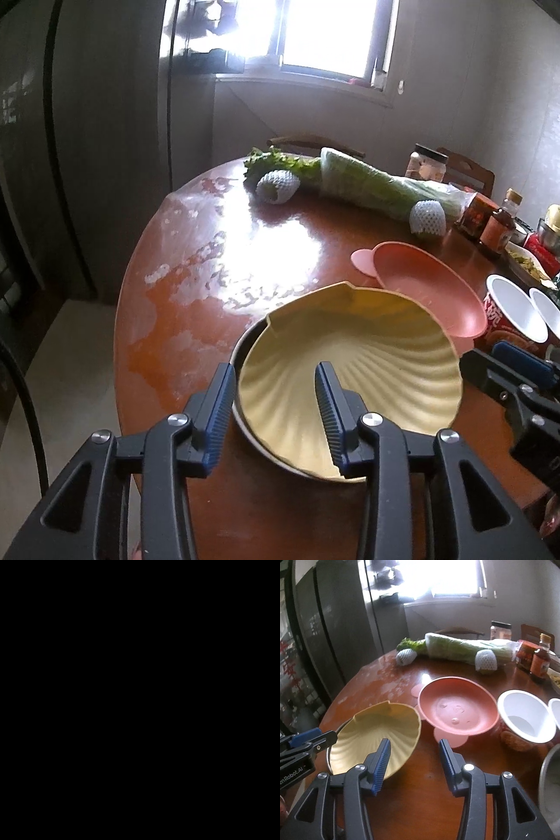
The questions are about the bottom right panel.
Say which is nearer to the lens: the wrapped cabbage at (461, 648) or the pink plate at (457, 711).
Comparing the wrapped cabbage at (461, 648) with the pink plate at (457, 711), the nearer to the camera is the pink plate.
Does the yellow shell-shaped plate at (375, 730) fall at a range of less than 100 millimeters from the camera?
no
Is the camera closer to pixel (527, 728) than to pixel (404, 821)?
no
